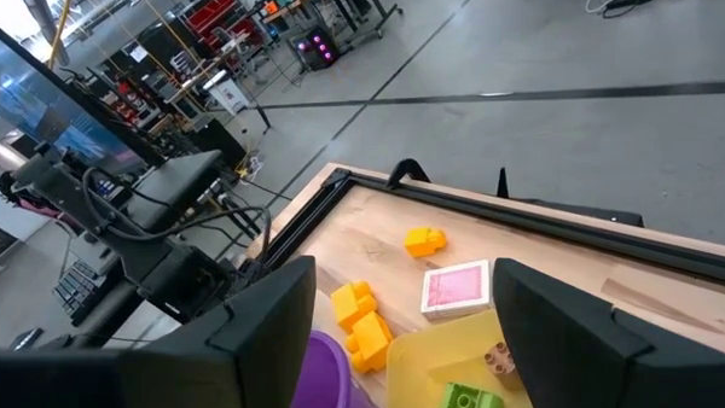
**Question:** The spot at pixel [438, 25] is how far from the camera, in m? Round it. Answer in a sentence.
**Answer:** The camera is separated from the spot at pixel [438, 25] by 3.8 meters.

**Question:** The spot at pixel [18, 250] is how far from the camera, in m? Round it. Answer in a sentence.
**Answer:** The camera is separated from the spot at pixel [18, 250] by 5.2 meters.

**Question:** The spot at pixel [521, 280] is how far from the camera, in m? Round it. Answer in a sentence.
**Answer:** The camera is separated from the spot at pixel [521, 280] by 0.1 meters.

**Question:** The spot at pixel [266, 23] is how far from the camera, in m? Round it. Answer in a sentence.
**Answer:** The camera is separated from the spot at pixel [266, 23] by 5.0 meters.

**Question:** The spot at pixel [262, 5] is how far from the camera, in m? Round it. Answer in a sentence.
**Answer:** The camera is separated from the spot at pixel [262, 5] by 4.9 meters.

